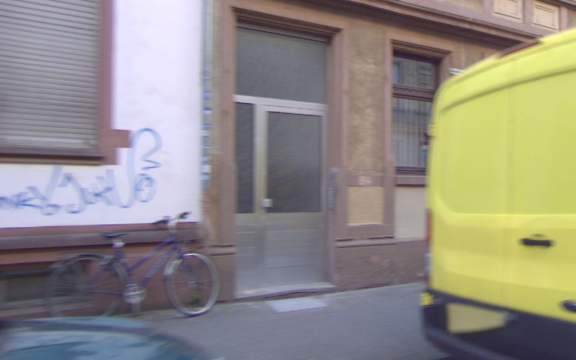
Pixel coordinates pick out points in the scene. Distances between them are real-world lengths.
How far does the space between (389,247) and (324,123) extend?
1.97m

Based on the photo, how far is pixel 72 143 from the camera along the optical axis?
560cm

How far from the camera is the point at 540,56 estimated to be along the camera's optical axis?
2.76 meters

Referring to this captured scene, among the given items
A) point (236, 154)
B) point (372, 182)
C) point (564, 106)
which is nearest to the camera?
point (564, 106)

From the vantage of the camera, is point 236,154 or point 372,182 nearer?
point 236,154

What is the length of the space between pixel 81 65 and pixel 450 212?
14.4 feet

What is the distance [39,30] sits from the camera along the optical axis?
551cm

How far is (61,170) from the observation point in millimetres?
5421

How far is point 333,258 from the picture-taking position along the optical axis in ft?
21.7

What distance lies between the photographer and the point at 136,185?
18.7 feet

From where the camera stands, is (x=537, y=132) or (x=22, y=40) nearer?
(x=537, y=132)

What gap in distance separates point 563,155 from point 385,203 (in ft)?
14.3

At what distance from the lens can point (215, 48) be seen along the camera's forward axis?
5977 mm

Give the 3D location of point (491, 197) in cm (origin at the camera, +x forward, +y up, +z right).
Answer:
(307, -12, 136)

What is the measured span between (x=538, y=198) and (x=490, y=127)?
592 mm

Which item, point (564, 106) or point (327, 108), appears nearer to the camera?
point (564, 106)

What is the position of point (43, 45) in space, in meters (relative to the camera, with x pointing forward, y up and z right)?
(5.53, 1.37, -2.56)

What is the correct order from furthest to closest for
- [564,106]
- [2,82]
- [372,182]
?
[372,182], [2,82], [564,106]

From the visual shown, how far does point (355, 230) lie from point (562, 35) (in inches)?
173

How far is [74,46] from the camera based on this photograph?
562 centimetres

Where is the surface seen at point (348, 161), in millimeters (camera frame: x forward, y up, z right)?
(6727, 244, 864)

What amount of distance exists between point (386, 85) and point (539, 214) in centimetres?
463

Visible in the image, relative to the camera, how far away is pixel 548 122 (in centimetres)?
270
